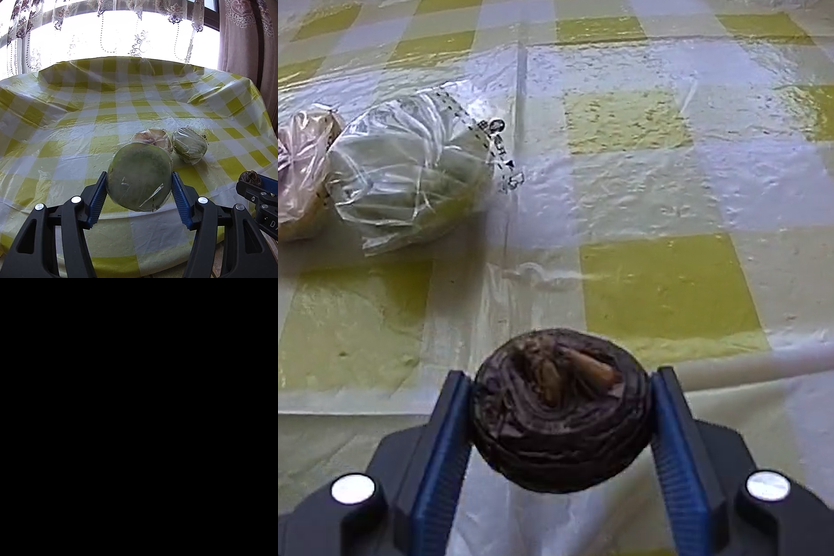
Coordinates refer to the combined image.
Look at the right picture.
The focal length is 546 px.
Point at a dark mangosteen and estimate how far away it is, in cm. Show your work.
Location: (562, 413)
Edge pixels: (559, 328), (566, 493)
Span in pixels = sqrt((566 - 559)^2 + (493 - 328)^2) = 165 px
Physical span: about 3.5 cm
Distance = focal length * physical span / span in pixels = 546 * 3.5 / 165 = 11.6 cm
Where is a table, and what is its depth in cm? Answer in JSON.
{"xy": [743, 166], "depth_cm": 22.6}
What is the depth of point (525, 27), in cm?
35.3
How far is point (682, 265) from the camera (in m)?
0.189
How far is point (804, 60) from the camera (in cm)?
29.9
